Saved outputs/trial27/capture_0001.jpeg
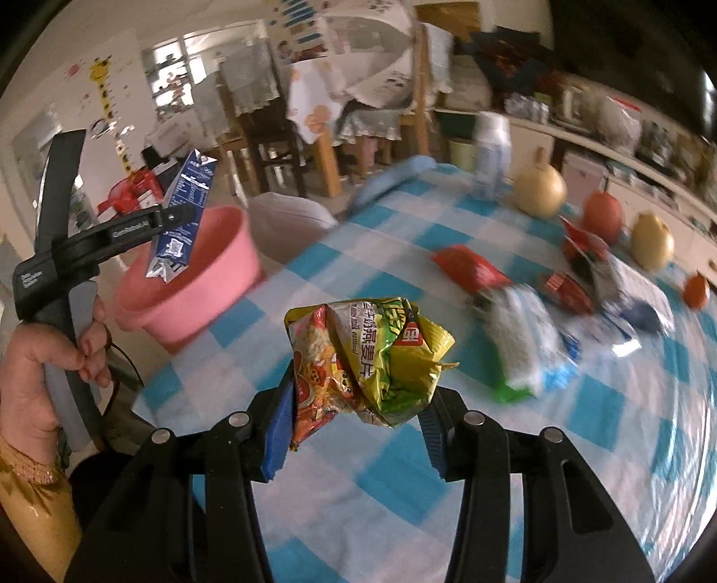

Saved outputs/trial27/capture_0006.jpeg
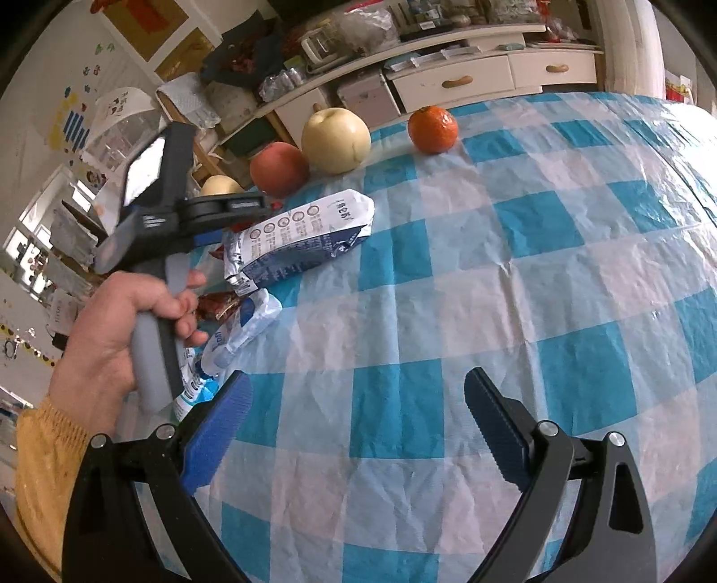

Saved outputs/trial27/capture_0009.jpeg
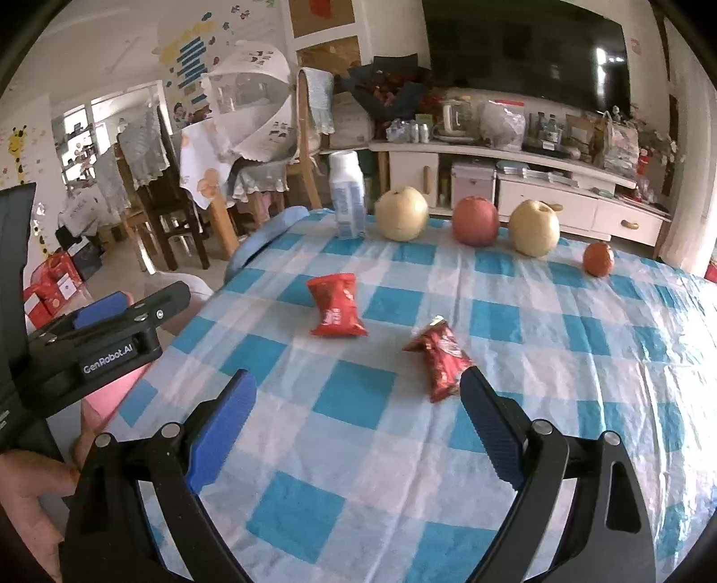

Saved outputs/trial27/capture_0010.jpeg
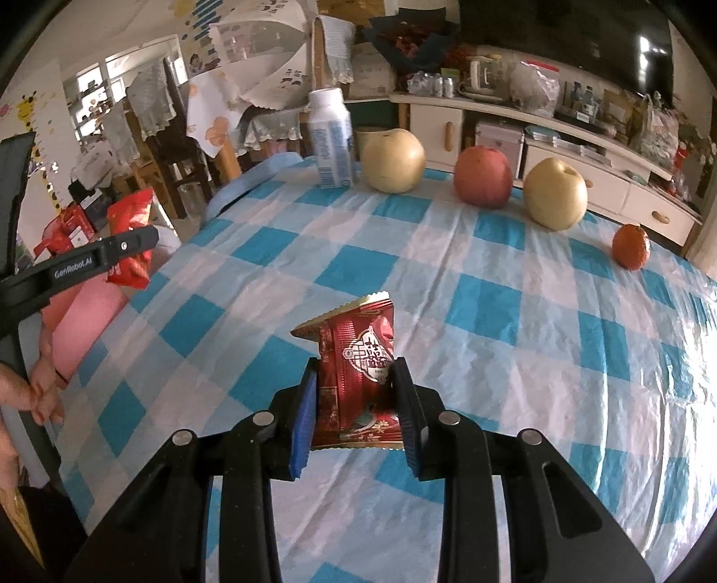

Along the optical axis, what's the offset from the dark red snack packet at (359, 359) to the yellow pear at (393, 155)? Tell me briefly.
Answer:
It's 16.5 cm farther away.
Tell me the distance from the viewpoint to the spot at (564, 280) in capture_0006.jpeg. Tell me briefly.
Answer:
The depth is 13.4 cm.
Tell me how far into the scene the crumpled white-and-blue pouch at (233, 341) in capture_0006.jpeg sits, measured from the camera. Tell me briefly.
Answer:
Approximately 19.4 cm.
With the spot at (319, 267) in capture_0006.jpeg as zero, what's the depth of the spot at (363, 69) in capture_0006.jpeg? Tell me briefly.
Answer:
The spot at (363, 69) in capture_0006.jpeg is 69.9 cm farther back.
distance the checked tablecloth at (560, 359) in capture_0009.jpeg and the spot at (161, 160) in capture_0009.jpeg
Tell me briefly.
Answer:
It comes to 141.9 cm.
